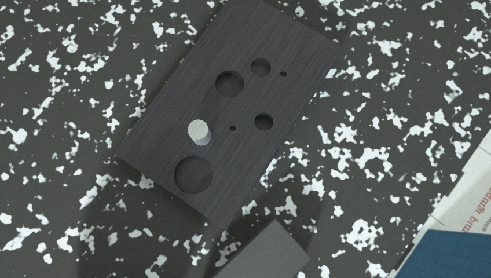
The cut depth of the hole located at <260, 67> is 7 mm.
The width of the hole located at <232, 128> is 5 mm.
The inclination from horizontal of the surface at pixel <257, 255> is 0°.
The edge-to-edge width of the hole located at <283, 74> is 5 mm.
